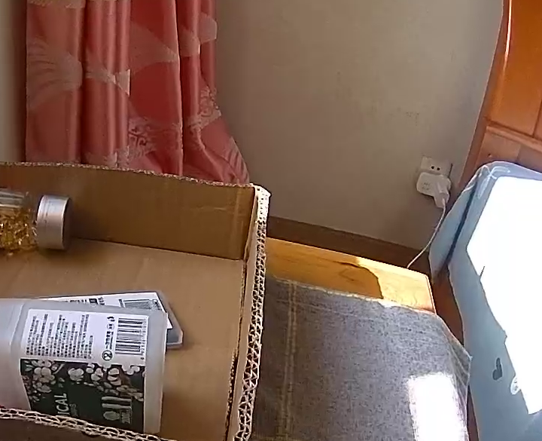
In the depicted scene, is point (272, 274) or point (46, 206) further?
point (272, 274)

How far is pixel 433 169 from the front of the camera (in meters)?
1.48

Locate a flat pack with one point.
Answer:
(148, 307)

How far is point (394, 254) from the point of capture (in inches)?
61.83

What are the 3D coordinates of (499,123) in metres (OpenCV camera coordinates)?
(0.536, -0.245, 1.223)

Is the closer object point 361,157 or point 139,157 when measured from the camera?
point 139,157

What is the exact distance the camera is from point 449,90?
4.549ft

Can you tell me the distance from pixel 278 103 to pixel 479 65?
53.6 cm

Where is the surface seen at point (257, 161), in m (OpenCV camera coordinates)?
(-0.031, -0.155, 1.485)

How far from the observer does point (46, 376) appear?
0.710ft

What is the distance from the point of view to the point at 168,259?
410 mm

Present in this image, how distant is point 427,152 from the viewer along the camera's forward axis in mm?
1466

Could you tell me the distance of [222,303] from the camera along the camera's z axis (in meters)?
0.37

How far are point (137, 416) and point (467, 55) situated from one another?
4.439 ft

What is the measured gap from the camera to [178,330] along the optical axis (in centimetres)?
31.2

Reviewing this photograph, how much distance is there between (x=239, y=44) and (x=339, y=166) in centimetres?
40.7

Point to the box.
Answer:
(20, 439)

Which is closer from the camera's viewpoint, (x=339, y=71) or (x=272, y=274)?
(x=272, y=274)

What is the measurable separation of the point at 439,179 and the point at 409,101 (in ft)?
0.72
